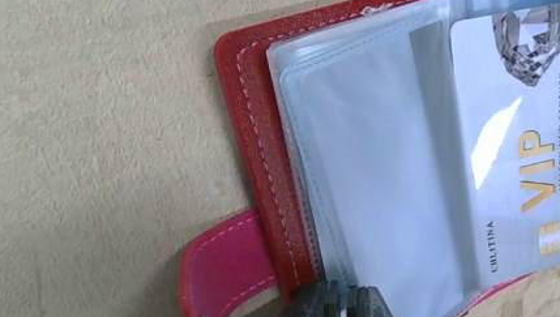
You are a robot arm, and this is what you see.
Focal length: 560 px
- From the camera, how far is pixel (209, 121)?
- 13 cm
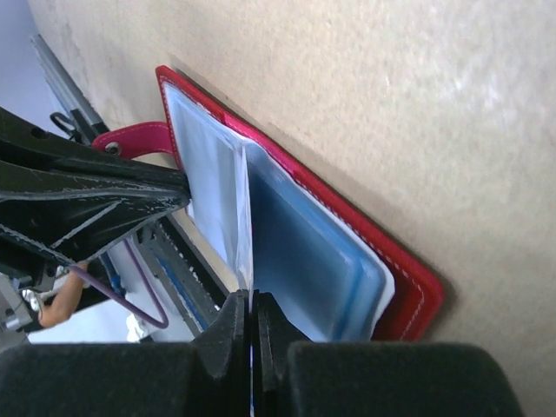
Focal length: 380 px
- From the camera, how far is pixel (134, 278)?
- 61 cm
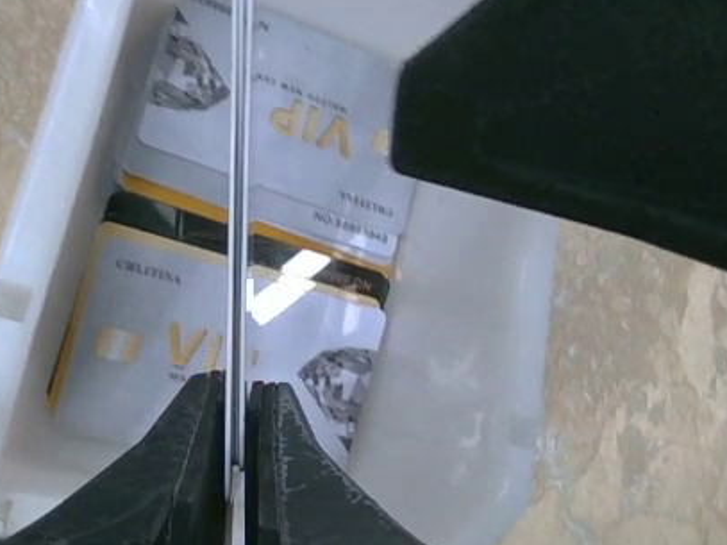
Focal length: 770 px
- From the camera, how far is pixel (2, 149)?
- 21 cm
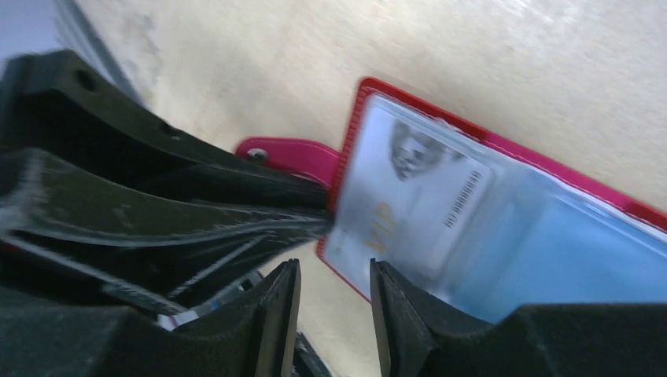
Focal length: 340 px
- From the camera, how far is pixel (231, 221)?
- 13 cm
